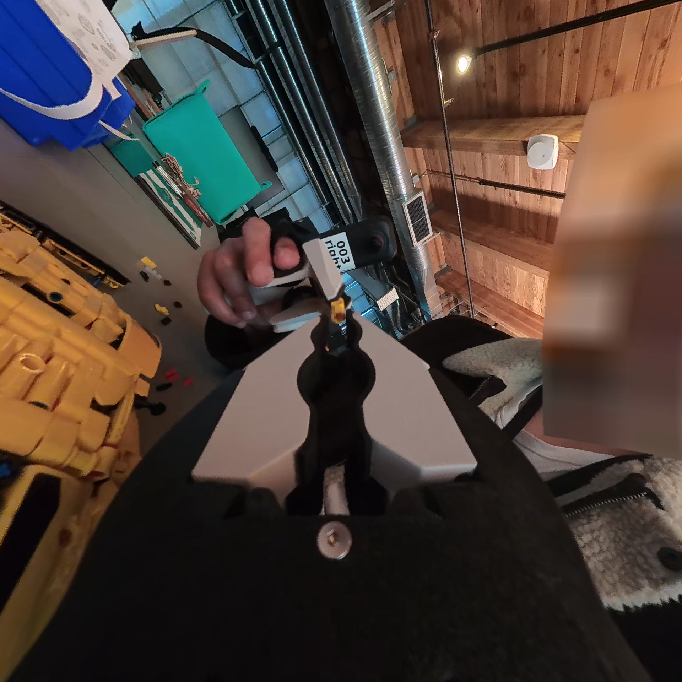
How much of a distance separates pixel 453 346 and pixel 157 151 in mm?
1312

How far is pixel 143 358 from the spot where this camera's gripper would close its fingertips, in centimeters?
12.6

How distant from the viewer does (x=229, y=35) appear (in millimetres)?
4931

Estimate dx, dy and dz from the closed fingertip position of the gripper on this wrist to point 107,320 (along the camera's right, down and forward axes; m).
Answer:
(-0.145, 0.002, 0.025)

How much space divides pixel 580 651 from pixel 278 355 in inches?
3.59

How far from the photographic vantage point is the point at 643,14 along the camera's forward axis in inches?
66.94

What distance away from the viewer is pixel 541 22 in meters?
2.15

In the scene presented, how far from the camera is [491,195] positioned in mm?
3602

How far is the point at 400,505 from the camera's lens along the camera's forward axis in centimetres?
5.8

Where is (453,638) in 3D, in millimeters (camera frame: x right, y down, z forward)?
(16, 41, 40)

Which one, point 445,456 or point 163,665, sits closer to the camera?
point 163,665

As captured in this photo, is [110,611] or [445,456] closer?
[110,611]

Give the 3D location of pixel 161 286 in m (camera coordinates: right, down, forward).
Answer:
(-0.238, -0.073, 0.380)

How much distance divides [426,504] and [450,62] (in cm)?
429.7

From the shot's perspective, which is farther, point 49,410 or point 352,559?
point 49,410

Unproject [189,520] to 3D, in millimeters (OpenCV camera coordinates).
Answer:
(-30, 35, 56)

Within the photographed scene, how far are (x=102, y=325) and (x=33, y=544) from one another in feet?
0.43

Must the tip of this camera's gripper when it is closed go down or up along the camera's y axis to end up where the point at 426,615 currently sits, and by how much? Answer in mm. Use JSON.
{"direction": "down", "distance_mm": 54}

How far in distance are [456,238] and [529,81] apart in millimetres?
1877

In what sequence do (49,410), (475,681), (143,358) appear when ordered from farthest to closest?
(143,358), (49,410), (475,681)

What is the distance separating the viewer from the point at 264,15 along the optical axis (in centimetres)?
437.9

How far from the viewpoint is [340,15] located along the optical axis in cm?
270.8

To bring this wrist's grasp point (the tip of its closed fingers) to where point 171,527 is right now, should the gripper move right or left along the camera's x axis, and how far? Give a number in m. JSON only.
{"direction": "left", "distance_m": 0.033}

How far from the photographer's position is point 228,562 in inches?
1.85

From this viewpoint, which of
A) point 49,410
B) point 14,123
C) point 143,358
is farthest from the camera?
point 14,123

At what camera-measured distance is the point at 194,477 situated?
6.3 cm
